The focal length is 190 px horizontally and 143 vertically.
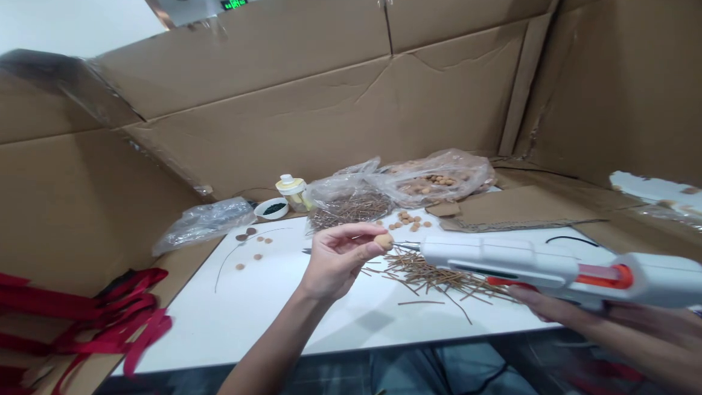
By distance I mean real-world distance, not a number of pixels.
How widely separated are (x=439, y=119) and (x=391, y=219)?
0.448 metres

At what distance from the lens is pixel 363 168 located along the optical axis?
2.022 feet

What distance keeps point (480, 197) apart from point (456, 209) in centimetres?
10.3

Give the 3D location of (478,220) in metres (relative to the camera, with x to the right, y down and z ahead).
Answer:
(0.290, 0.070, 0.442)

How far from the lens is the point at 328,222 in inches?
20.51

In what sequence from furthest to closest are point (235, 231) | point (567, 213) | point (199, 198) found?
point (199, 198), point (235, 231), point (567, 213)

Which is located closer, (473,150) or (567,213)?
(567,213)

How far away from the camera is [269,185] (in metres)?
0.749

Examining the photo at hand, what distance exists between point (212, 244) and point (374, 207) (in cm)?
53.1

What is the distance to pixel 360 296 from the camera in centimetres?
35.0

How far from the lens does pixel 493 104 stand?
575 mm

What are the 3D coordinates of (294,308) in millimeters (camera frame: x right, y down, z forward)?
(-56, 146, 194)

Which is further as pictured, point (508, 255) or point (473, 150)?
point (473, 150)

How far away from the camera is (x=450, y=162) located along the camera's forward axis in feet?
1.554

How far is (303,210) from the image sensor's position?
671 mm

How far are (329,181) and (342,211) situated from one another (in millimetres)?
114

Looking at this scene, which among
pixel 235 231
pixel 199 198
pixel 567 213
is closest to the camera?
pixel 567 213

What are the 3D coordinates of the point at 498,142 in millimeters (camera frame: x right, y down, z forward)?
(508, -251, 668)

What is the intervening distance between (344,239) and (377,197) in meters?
0.370

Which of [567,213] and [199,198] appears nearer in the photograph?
[567,213]

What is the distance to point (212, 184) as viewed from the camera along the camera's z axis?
745 mm

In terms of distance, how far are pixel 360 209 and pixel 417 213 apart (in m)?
0.153

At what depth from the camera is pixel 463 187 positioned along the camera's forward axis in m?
0.481
